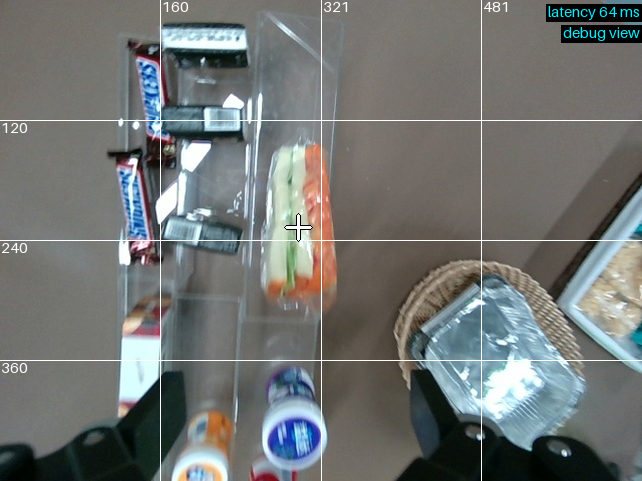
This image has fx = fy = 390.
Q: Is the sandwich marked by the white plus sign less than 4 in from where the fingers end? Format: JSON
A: {"answer": false}
